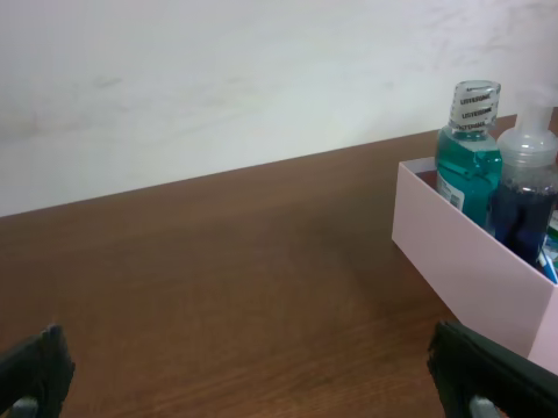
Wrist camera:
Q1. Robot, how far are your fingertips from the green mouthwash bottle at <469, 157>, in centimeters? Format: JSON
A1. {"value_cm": 26.8}

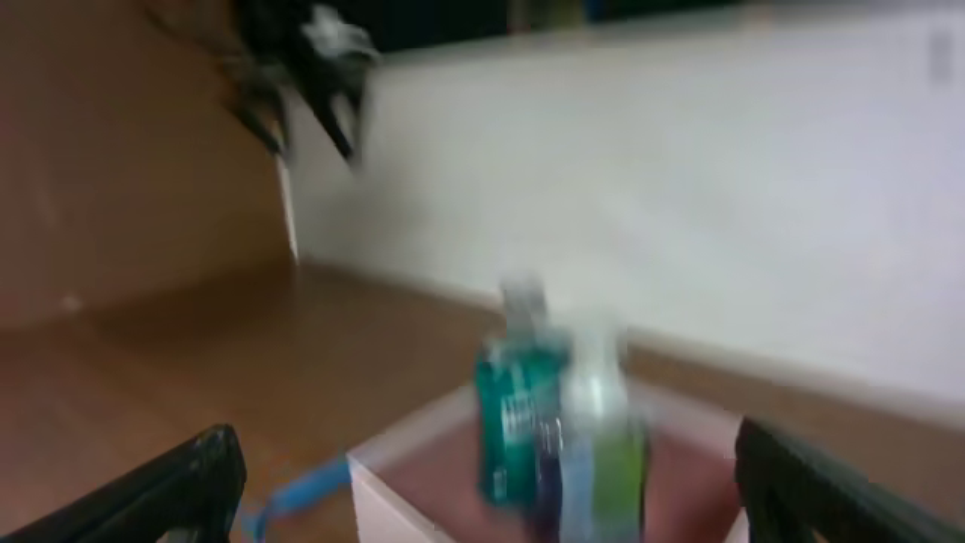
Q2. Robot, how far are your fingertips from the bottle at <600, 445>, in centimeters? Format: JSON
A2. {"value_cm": 23.4}

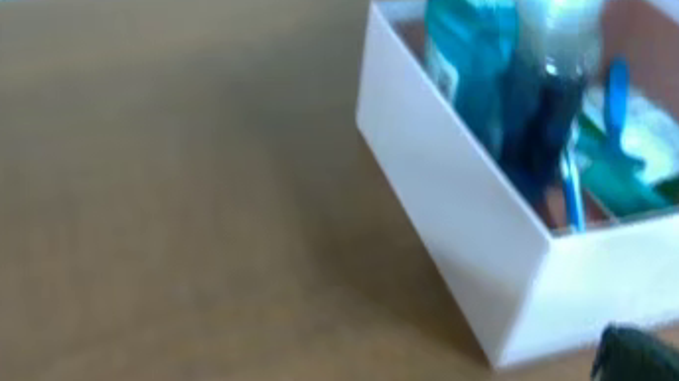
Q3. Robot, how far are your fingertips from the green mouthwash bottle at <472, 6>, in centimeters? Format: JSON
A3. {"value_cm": 24.1}

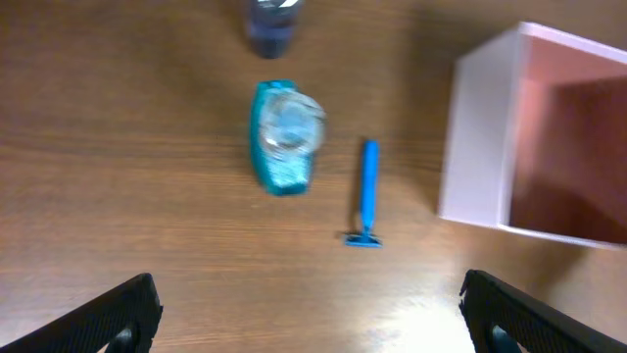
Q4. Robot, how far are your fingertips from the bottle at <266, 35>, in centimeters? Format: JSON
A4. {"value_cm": 24.9}

